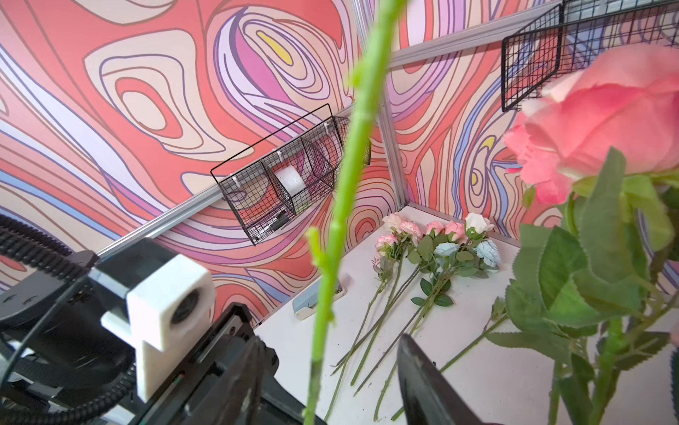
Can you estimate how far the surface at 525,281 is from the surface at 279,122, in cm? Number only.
59.5
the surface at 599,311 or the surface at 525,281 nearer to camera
surface at 599,311
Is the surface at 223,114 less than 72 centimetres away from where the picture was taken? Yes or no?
yes
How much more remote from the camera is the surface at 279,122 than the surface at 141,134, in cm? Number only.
13.0
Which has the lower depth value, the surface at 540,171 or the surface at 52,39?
surface at 540,171
